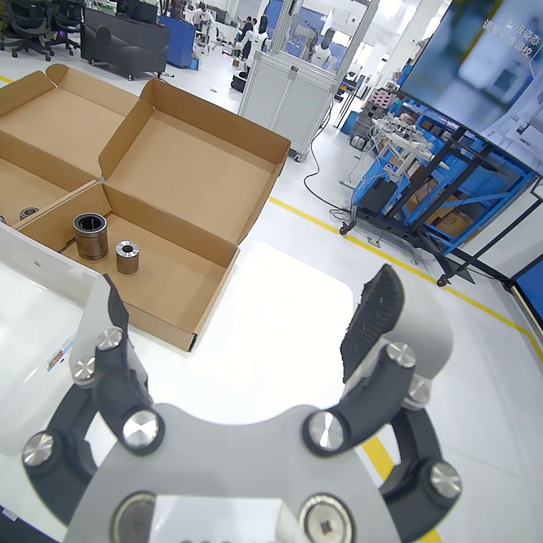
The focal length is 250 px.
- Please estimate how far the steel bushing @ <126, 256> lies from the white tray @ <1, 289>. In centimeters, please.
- approx. 19.1 cm
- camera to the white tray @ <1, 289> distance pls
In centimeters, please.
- approx. 36.0 cm
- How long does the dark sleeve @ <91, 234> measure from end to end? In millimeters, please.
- approx. 84 mm
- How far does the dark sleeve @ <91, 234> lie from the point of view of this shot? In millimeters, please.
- approx. 400 mm
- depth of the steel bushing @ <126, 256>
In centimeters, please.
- approx. 41.4 cm
